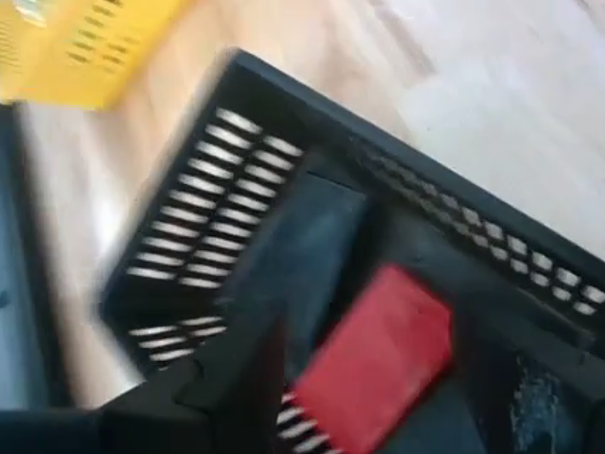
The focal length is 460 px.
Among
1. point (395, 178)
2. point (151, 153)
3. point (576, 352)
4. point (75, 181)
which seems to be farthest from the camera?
point (75, 181)

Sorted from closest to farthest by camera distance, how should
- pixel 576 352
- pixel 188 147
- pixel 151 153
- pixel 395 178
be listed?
pixel 576 352 → pixel 395 178 → pixel 188 147 → pixel 151 153

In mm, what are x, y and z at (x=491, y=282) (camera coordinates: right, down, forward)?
(63, 18, 149)

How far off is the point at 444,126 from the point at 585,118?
0.155 ft

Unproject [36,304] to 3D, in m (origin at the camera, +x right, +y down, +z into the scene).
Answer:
(-0.158, 0.046, 0.281)

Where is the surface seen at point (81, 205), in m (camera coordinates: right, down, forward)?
(-0.135, -0.013, 0.290)

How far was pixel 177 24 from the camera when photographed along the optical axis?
0.266 meters

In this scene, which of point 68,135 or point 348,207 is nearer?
point 348,207

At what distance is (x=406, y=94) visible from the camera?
7.12 inches

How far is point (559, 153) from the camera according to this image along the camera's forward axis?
0.481 feet

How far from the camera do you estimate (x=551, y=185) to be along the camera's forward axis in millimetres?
146

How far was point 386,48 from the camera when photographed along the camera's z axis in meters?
0.189

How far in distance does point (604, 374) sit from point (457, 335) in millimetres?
37

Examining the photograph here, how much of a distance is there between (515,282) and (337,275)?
0.061 meters

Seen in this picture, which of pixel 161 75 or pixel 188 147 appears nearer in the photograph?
pixel 188 147

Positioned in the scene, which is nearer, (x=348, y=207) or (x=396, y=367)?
(x=396, y=367)

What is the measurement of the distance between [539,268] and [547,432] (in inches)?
2.25

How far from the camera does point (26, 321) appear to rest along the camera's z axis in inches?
10.98

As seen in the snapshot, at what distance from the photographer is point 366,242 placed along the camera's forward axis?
0.173 metres

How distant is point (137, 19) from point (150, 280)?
5.86 inches

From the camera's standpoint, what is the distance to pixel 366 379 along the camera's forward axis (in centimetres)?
15.1

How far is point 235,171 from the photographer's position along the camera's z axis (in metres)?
0.183
